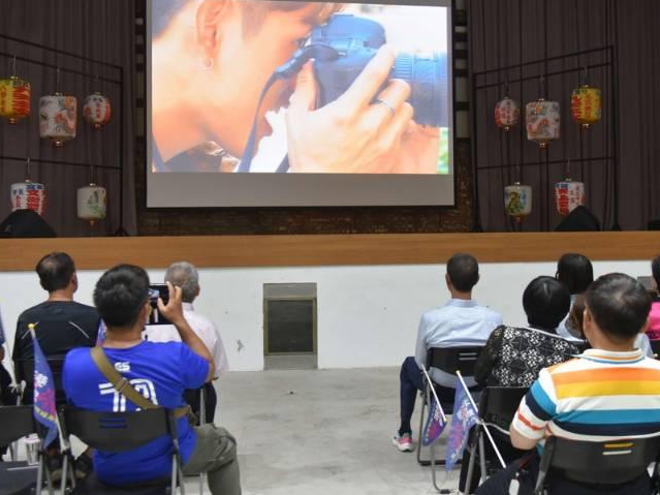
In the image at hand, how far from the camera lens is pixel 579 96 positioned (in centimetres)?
656

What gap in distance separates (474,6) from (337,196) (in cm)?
247

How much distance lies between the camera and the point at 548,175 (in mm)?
7342

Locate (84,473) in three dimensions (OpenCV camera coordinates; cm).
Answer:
(-71, 66, 207)

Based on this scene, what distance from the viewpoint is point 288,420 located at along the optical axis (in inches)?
147

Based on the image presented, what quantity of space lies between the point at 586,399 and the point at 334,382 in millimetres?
3153

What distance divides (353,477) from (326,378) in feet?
6.14

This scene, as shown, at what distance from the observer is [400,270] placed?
16.5 ft

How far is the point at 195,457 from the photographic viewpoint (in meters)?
1.98

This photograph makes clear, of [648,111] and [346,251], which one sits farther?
[648,111]

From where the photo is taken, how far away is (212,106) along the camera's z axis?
6.63m

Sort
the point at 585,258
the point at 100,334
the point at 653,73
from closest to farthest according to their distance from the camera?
the point at 100,334, the point at 585,258, the point at 653,73

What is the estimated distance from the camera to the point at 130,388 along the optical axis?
5.96ft

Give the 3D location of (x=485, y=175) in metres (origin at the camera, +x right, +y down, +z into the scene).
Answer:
(1.64, -0.76, 7.27)

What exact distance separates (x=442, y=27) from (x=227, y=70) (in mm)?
2202

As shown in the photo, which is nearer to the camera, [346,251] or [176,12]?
[346,251]

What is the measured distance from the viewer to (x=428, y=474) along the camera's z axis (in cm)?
284

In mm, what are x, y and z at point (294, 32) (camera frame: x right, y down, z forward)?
(-341, -2089, 6759)

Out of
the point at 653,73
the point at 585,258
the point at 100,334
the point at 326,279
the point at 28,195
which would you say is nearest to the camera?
the point at 100,334

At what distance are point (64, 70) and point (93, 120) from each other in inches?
25.6

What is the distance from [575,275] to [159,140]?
4.69 meters

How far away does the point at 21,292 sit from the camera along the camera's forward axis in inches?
186

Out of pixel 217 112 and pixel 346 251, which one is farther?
pixel 217 112
